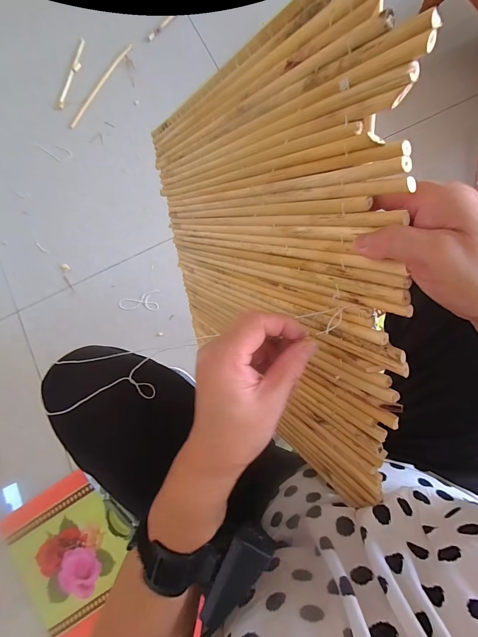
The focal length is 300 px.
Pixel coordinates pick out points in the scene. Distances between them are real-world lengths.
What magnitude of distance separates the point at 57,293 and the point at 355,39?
2.705ft

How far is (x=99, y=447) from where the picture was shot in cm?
34.0

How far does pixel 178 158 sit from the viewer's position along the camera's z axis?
1.510 feet

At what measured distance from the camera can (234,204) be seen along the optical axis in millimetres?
350

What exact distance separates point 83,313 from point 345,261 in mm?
734

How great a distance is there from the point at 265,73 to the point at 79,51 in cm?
103.1

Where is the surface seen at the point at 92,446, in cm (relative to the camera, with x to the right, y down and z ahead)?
(-16.3, 14.3, 33.2)

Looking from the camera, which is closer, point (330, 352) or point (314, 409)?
point (330, 352)

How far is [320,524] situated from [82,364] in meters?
0.291

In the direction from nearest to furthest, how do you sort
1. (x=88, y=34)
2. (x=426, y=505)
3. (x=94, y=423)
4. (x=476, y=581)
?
(x=476, y=581) → (x=426, y=505) → (x=94, y=423) → (x=88, y=34)

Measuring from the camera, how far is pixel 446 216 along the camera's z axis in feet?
0.563

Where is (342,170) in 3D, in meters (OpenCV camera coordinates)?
(0.074, -0.106, 0.213)

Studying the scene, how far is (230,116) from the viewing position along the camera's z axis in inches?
12.24

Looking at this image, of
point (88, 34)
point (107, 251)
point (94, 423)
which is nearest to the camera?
point (94, 423)

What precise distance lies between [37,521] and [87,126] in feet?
3.426

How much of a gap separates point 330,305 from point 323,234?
0.059m

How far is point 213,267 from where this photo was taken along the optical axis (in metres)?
0.451

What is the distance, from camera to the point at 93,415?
33.9 centimetres

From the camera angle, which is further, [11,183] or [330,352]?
[11,183]

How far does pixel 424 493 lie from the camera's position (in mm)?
301

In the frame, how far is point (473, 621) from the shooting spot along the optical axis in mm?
171

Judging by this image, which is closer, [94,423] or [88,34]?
[94,423]

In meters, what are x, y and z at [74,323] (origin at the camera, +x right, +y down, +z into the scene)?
(-0.426, 0.012, 0.772)
